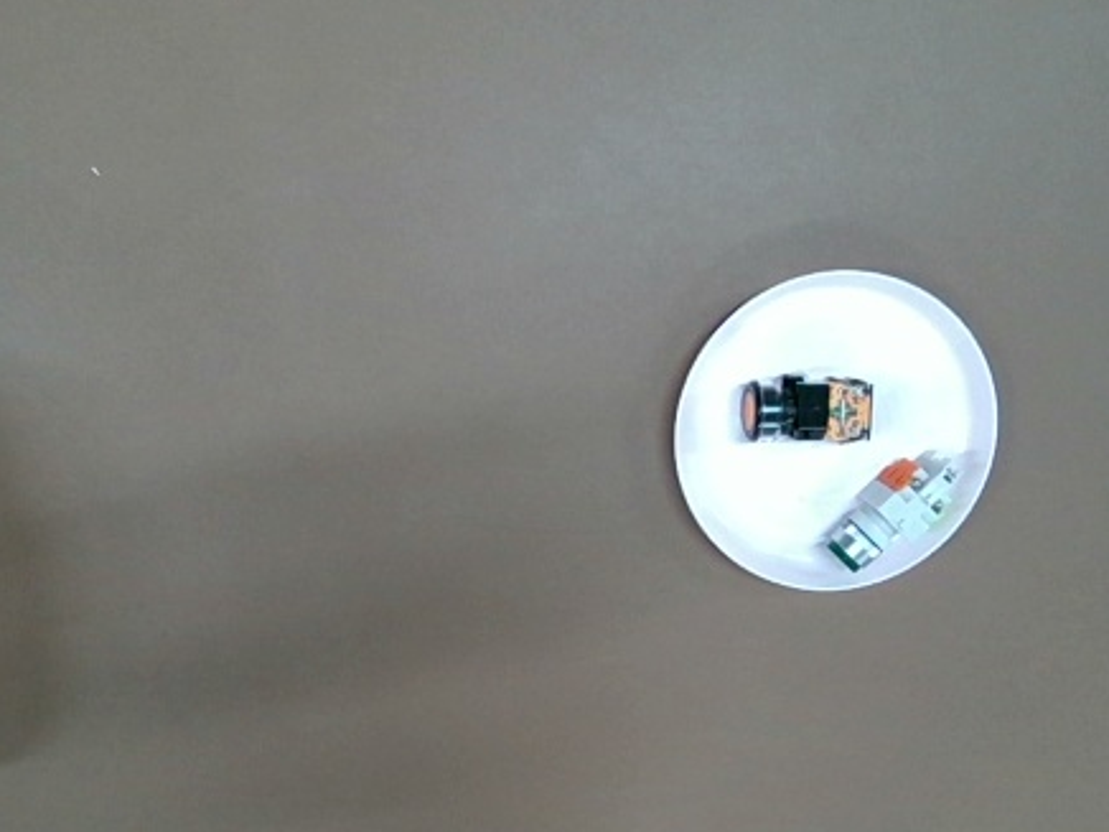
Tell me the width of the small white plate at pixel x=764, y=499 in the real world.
Approximately 186 mm.

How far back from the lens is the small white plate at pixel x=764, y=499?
Somewhere near 584 mm.

